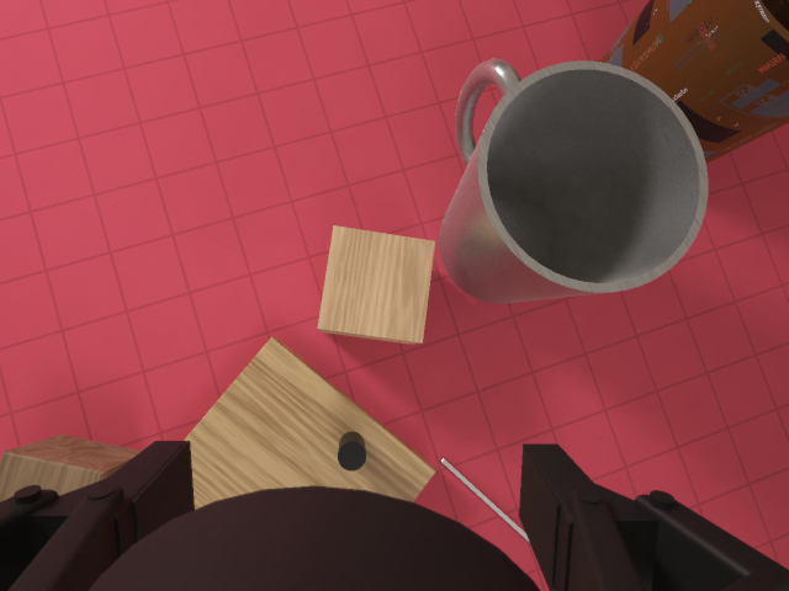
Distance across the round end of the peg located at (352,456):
1.4 centimeters
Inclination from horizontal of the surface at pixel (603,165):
87°
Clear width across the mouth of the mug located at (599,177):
8.3 centimeters
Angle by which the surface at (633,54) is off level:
89°
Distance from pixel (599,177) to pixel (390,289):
11.9 centimeters
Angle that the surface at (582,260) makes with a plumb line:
4°
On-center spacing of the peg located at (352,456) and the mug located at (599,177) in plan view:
14.7 centimeters
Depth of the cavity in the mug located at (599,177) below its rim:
11.6 centimeters
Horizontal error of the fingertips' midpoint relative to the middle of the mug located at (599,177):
13.4 centimeters
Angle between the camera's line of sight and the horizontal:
82°
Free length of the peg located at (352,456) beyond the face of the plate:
2.8 centimeters
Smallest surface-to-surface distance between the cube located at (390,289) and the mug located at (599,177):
0.9 centimeters
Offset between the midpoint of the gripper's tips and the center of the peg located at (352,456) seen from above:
1.5 centimeters
